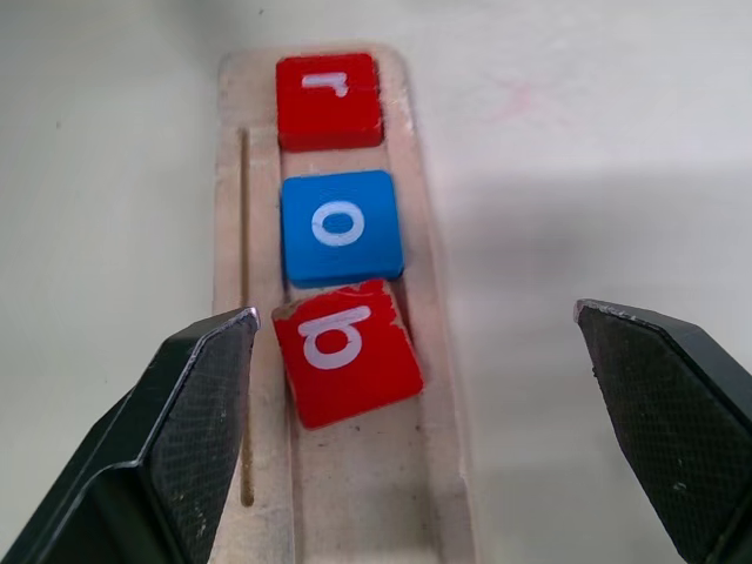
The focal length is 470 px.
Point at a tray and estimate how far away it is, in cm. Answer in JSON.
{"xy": [441, 482], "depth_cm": 11.5}
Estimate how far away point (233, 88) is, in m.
0.150
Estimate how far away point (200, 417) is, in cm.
7.0
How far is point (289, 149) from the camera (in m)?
0.144
